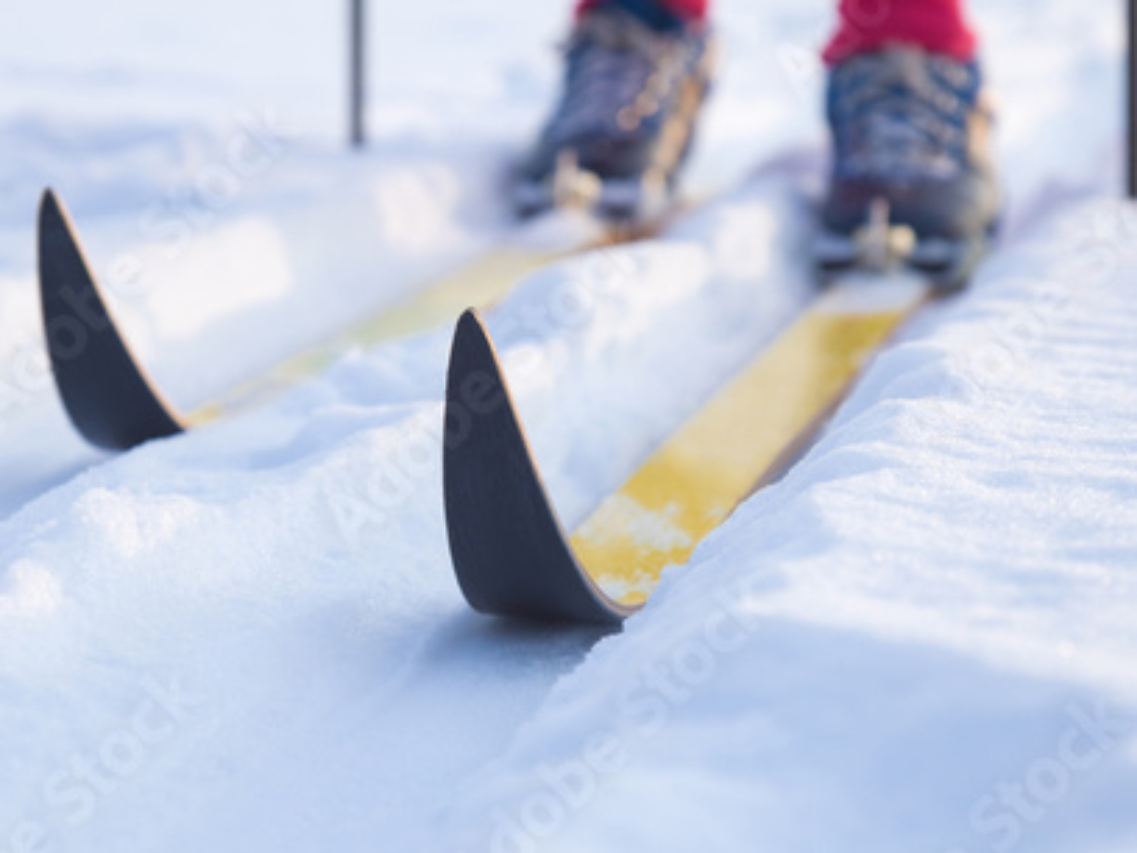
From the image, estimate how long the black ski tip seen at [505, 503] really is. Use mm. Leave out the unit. 123
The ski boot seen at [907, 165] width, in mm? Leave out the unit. 106
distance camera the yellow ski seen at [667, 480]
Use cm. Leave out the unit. 104
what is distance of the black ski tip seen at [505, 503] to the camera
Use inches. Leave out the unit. 33
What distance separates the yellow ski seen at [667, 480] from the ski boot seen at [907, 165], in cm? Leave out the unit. 46
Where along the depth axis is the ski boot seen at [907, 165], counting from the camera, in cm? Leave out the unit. 142
